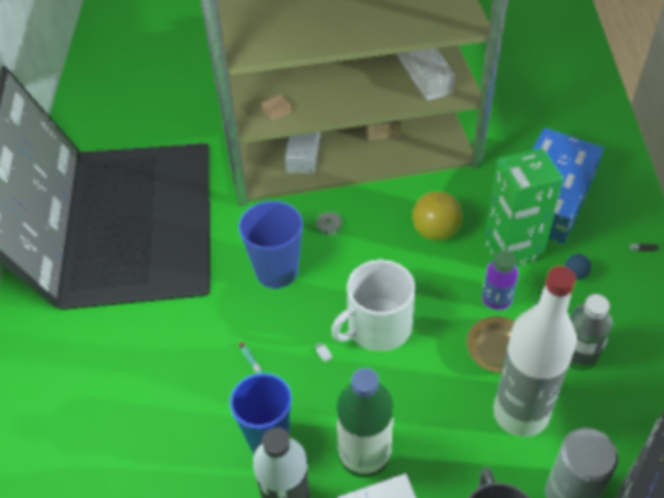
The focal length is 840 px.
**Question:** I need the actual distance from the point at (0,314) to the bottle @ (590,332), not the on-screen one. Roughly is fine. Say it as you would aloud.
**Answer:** Eighty-three centimetres.

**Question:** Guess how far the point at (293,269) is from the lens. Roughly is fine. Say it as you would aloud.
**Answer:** One hundred twenty-four centimetres.

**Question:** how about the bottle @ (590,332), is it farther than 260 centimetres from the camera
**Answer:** No.

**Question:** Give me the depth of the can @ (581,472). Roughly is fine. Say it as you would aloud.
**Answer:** Ninety-four centimetres.

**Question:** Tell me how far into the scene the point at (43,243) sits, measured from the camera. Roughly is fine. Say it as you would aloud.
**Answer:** One hundred twenty-five centimetres.

